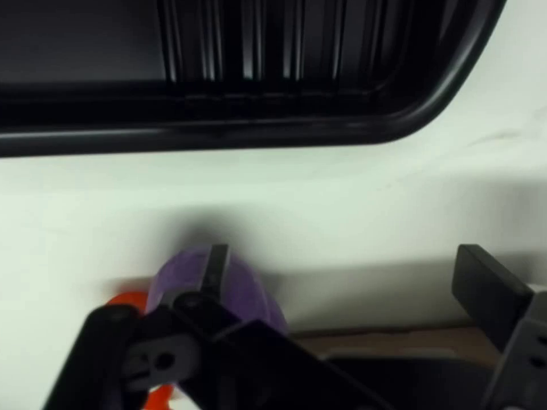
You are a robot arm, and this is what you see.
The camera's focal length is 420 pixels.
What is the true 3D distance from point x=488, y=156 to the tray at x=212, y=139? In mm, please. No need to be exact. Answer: 150 mm
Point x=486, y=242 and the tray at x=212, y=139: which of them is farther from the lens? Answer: point x=486, y=242
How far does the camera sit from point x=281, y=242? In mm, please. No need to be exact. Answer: 241 mm
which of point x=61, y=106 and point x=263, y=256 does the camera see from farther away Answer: point x=263, y=256
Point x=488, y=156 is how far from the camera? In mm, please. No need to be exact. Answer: 228 mm
